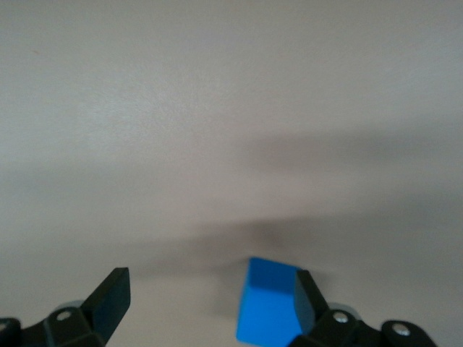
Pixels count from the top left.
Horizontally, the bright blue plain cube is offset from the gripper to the right.
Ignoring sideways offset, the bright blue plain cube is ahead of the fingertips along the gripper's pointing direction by 1.6 inches.
